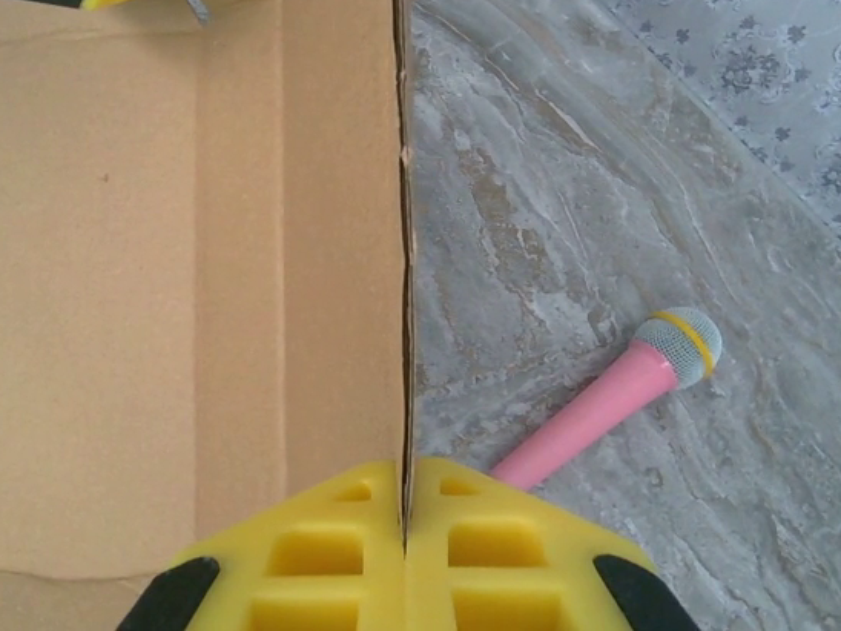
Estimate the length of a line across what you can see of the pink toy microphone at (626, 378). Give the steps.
Actual size ≈ 15.1 cm
Opposite edges: (515, 450), (713, 324)
Size in the image = √((713 − 515)² + (450 − 324)²) = 235 px
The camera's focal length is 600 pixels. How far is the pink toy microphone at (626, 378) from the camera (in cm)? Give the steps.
Depth = focal length × actual size ÷ size in the image = 600 × 15.1 ÷ 235 = 38.6 cm
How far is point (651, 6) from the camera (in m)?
0.505
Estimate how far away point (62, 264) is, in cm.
28.2
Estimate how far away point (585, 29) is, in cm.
50.0
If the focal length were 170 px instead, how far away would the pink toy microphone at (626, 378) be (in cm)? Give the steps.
Depth = focal length × actual size ÷ size in the image = 170 × 15.1 ÷ 235 = 10.9 cm
